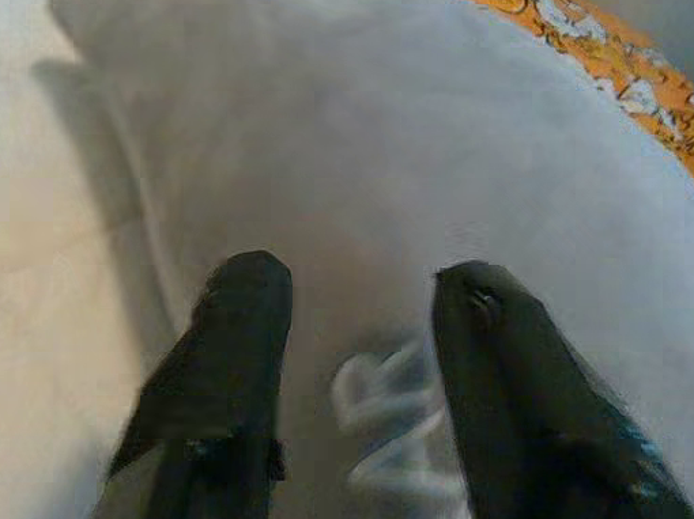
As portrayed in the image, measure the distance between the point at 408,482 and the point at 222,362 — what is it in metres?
0.058

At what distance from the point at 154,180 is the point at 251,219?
59 mm

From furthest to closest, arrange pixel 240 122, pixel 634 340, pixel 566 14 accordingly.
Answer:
pixel 566 14 → pixel 240 122 → pixel 634 340

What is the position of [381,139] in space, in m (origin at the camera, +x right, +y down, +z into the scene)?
(0.010, -0.037, 0.168)

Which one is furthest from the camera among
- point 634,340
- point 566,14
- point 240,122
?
point 566,14

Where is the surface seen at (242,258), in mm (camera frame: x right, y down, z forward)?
(-18, 0, 96)

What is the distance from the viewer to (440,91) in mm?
183

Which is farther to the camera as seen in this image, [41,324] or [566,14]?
[566,14]

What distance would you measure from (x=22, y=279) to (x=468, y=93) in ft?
0.605

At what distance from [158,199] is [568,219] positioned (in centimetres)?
14.0

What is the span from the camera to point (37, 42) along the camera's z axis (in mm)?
291

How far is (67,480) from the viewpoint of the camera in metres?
0.184

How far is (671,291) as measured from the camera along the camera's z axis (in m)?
0.155

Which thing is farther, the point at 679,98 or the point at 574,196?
the point at 679,98

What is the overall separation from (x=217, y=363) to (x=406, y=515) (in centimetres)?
6.0

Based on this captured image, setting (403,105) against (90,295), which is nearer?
(403,105)

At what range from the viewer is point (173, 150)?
202 mm

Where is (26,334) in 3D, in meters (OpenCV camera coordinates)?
(-0.121, 0.029, 0.203)

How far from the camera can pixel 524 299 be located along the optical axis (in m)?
0.084

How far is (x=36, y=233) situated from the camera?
22.8 cm

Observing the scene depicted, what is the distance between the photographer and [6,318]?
0.662 ft

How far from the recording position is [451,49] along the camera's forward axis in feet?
0.661
